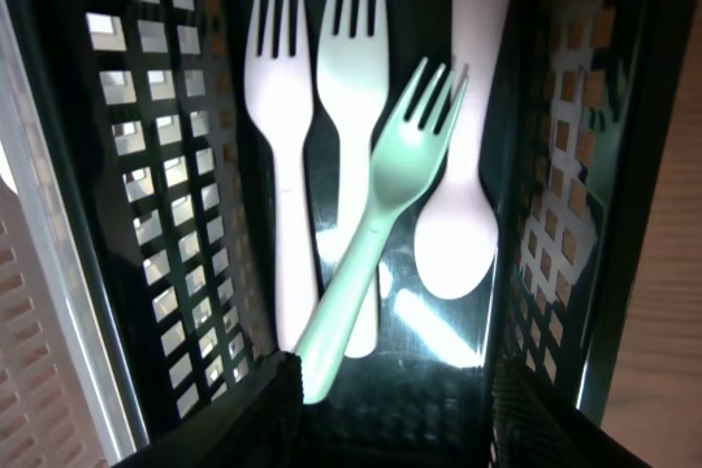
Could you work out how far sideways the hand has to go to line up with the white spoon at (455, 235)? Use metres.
0.024 right

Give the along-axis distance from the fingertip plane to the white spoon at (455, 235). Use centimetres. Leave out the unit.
8.3

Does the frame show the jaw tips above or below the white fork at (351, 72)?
below

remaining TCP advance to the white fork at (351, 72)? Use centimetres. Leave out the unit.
8.9

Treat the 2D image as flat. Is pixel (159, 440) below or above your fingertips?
below

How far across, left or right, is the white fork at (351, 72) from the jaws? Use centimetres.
1.6 left

